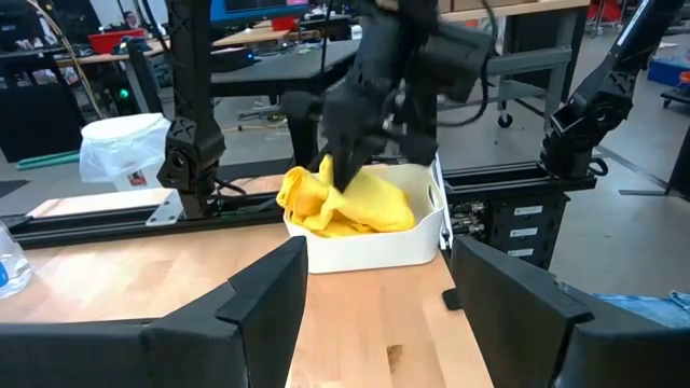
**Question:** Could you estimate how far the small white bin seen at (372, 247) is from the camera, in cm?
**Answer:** 42.0

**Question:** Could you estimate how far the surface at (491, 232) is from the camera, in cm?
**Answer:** 59.8

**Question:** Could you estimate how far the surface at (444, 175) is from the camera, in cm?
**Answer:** 62.1

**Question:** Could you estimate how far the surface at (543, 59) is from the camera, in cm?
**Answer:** 257.2

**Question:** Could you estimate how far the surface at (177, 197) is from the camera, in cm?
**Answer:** 63.5

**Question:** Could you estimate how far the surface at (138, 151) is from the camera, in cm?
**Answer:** 210.8

